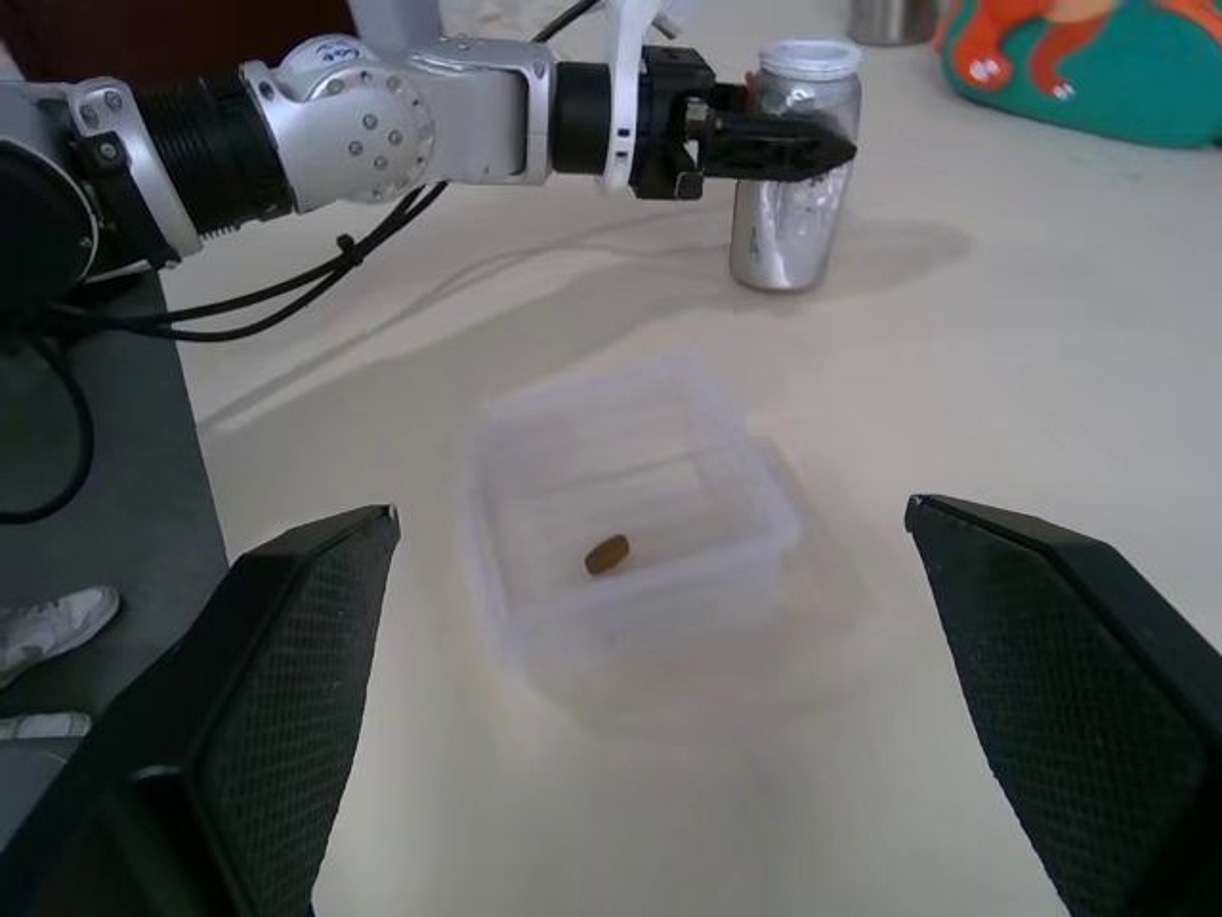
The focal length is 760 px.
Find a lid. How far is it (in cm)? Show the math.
Pixel: (825, 58)
Opposite edges: (760, 61), (860, 61)
Apparent size = 860 - 760 = 100 px
True size: about 4.3 cm
Distance from the camera = focal length * true size / apparent size = 760 * 4.3 / 100 = 32.7 cm
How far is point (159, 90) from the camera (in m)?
0.275
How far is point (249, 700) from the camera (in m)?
0.061
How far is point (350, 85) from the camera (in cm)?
28.2
